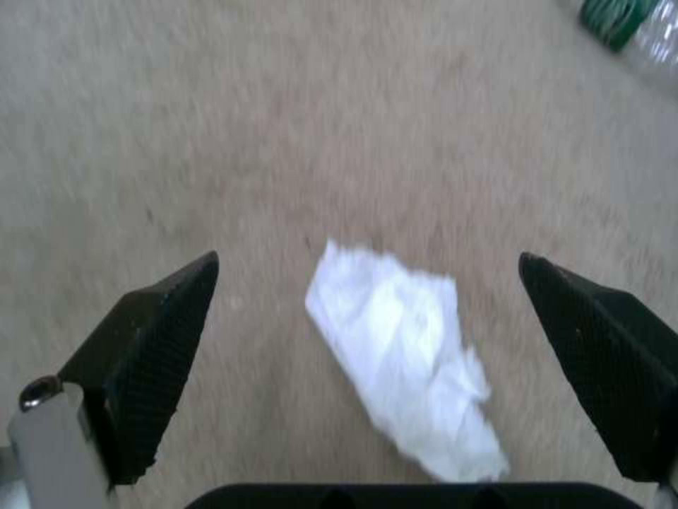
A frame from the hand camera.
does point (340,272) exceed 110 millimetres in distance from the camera Yes
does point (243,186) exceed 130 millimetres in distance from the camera Yes
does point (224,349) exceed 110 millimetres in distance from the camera Yes
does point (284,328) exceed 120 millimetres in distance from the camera Yes
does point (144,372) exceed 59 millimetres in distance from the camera Yes
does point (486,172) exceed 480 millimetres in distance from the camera No
